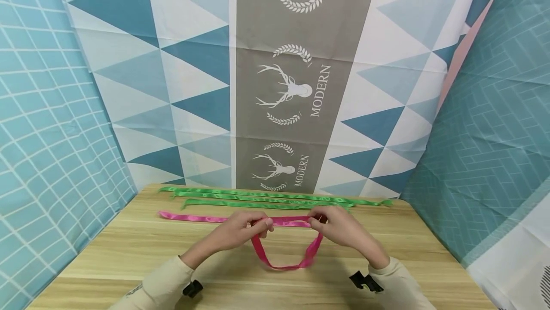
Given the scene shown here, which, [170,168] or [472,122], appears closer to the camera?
[472,122]

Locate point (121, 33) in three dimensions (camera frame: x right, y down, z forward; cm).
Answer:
(-36.6, -31.0, 46.2)

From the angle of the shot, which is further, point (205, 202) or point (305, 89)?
point (205, 202)

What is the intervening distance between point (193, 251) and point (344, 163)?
0.532 m

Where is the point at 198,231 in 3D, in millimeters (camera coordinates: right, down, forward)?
(-227, 240, 562)

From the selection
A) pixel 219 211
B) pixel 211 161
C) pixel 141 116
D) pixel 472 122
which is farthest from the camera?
pixel 219 211

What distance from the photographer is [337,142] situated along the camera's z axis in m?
0.648

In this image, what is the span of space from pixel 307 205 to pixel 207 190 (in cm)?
36.9

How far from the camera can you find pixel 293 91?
21.89 inches

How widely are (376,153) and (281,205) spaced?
1.244ft

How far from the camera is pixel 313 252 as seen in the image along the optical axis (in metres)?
0.495

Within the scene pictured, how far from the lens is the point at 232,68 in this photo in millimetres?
519

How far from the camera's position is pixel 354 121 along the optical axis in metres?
0.608

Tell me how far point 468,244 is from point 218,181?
787 mm

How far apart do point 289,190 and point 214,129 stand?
372mm

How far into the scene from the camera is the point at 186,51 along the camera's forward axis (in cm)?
49.8

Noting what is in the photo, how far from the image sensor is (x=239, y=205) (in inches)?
27.01

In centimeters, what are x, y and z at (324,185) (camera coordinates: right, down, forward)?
(16.9, 13.1, 75.2)

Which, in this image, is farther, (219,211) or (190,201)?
(219,211)

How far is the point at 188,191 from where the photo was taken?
0.714 metres

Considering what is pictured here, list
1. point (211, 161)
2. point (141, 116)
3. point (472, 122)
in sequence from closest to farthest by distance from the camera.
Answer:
point (472, 122), point (141, 116), point (211, 161)

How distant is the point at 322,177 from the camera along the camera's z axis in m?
0.728

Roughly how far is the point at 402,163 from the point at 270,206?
1.616 feet
